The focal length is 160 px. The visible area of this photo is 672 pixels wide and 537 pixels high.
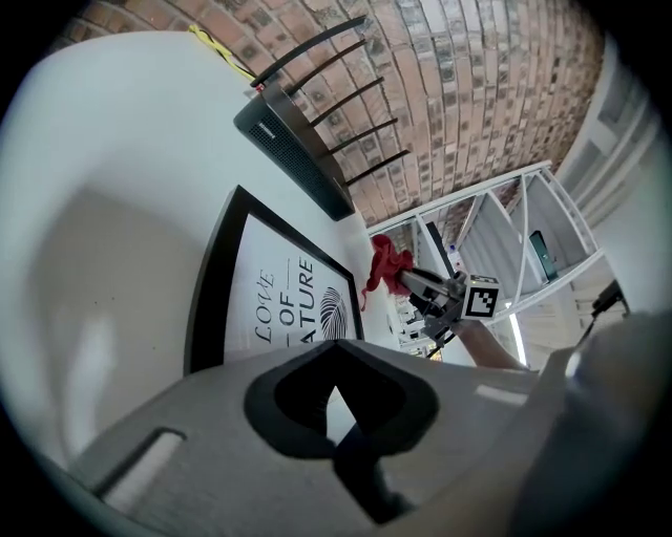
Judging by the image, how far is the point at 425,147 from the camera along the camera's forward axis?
45.4cm

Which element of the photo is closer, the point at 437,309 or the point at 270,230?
the point at 270,230

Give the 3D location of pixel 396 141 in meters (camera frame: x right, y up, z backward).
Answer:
(0.206, 0.409, -0.431)

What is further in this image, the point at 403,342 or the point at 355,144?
the point at 403,342

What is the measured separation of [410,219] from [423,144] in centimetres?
38.0

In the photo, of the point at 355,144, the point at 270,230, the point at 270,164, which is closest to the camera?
the point at 270,230

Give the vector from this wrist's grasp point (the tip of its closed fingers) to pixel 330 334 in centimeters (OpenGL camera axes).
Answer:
(-1.2, -1.8, -4.3)

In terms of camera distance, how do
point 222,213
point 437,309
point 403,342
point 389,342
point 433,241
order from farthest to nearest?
point 433,241 > point 403,342 > point 389,342 > point 437,309 > point 222,213

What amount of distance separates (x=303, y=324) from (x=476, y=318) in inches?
11.10

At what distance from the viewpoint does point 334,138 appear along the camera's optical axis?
407 millimetres

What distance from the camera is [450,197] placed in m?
0.657

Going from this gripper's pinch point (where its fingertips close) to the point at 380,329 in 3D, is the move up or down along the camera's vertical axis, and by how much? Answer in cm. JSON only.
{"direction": "down", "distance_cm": 10.2}

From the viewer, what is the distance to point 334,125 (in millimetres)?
367

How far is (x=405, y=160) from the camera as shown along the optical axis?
0.509 metres

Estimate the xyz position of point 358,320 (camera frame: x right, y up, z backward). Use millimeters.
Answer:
(37, -86, -230)

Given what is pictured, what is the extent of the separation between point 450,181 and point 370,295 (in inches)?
28.50

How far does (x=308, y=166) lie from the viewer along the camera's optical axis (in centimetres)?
19.5

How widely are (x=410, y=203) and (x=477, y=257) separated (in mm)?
826

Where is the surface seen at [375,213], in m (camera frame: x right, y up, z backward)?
(0.210, 0.258, -0.779)

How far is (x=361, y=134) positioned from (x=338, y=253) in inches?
11.94

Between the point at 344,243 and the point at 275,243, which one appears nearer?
the point at 275,243

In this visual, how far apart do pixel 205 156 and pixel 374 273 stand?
0.298m

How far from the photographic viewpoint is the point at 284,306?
112 millimetres

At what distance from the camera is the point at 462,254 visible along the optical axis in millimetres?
1279

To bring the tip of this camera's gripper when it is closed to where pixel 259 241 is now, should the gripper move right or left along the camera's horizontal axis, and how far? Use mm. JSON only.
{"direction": "left", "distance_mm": 63}

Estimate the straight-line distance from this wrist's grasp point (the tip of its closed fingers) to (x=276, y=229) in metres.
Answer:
0.102

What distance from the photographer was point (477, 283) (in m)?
0.205
